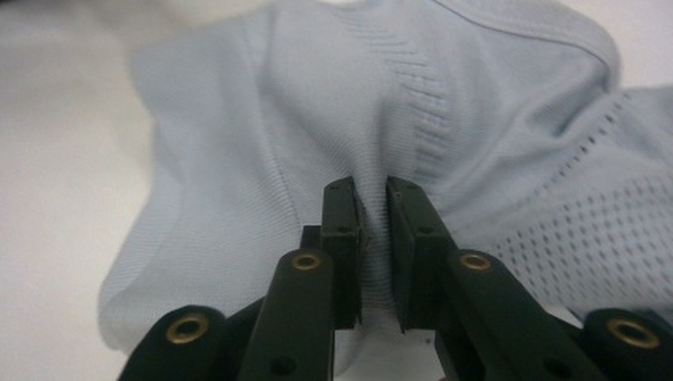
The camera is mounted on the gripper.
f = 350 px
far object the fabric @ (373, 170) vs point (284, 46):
point (284, 46)
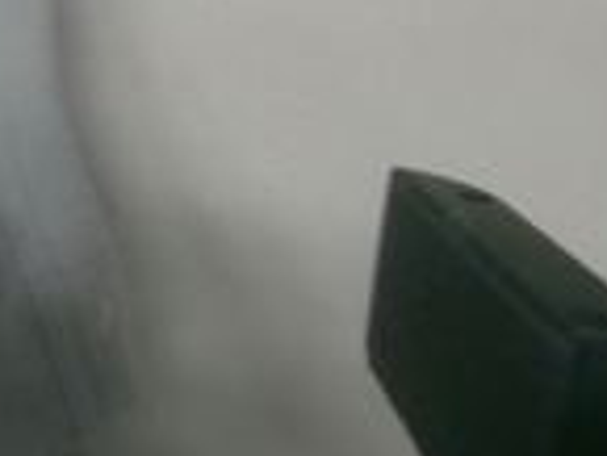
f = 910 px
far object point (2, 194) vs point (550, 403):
point (2, 194)
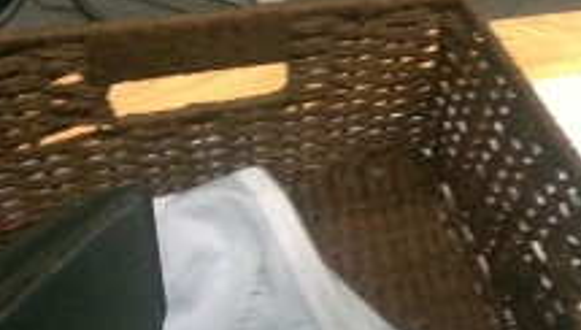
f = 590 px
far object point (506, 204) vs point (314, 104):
point (314, 104)
